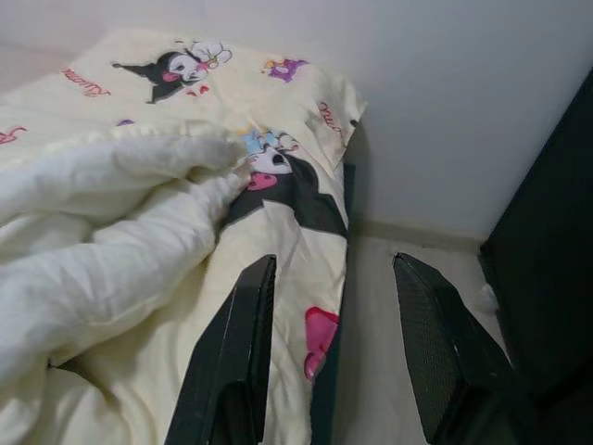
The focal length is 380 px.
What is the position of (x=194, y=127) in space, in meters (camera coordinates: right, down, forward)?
(-0.112, -0.099, 0.406)

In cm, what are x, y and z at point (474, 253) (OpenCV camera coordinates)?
(50.0, 9.6, 105.7)

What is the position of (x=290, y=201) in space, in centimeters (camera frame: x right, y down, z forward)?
(-0.8, -2.1, 45.0)

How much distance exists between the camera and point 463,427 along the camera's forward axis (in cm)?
7.1

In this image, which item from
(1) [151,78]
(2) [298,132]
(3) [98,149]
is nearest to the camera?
(3) [98,149]

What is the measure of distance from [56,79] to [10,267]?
64.4cm

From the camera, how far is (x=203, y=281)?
0.345 meters

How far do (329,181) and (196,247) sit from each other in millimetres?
235

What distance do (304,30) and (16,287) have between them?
2.466 feet

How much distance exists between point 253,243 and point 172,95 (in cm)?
47.3

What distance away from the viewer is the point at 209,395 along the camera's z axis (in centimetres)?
6.5

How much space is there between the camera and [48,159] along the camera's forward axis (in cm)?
31.0

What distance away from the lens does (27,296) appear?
0.710 ft

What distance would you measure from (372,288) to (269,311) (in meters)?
0.927

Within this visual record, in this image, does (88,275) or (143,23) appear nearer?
(88,275)

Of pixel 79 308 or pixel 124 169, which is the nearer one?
pixel 79 308

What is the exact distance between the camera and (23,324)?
0.673 feet

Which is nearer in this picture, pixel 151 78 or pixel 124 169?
pixel 124 169

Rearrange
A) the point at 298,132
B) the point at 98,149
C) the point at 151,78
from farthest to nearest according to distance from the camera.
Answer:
the point at 151,78 → the point at 298,132 → the point at 98,149

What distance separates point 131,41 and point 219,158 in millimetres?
598

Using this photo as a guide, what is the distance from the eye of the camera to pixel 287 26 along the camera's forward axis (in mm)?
798

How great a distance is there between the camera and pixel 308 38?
2.646 feet

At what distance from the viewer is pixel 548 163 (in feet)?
2.642
